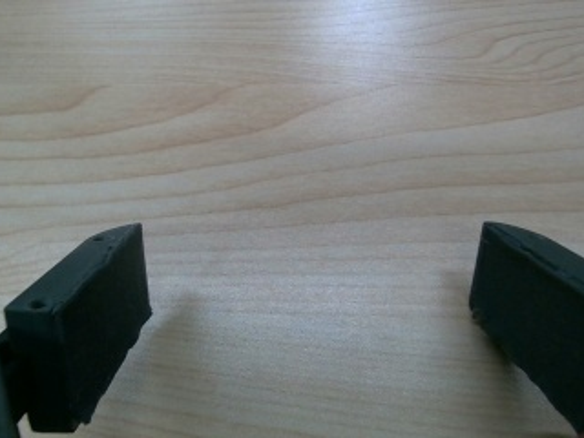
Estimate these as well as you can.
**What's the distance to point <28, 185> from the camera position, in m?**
0.152

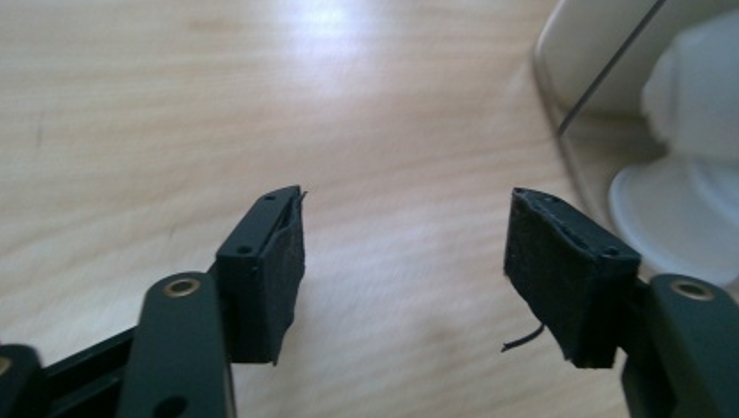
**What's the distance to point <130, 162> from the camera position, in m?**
0.141

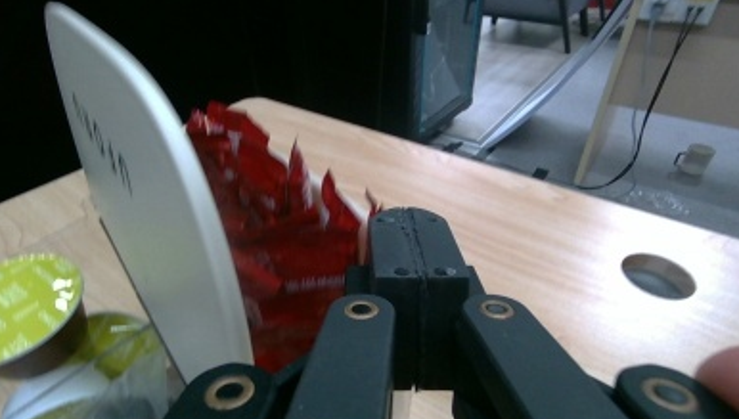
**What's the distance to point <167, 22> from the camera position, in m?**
1.138

